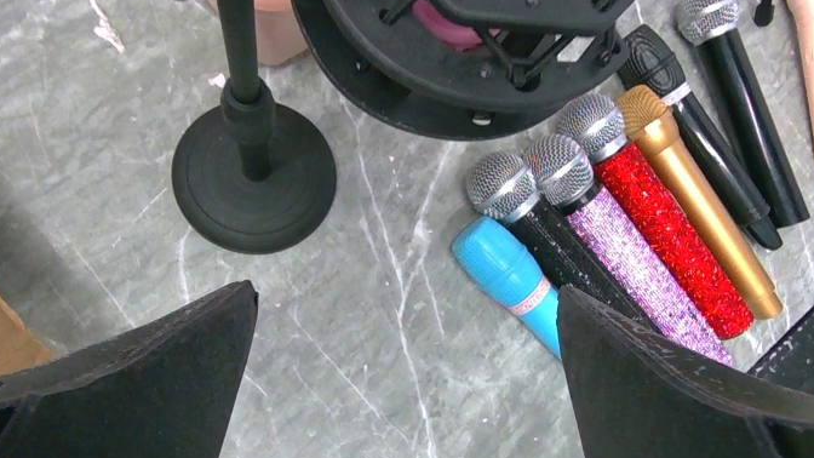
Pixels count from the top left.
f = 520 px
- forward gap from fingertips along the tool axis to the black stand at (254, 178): 170 mm.
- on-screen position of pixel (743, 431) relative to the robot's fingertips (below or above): Below.
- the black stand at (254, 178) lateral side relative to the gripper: Left.
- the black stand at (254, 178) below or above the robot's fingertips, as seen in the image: Above.
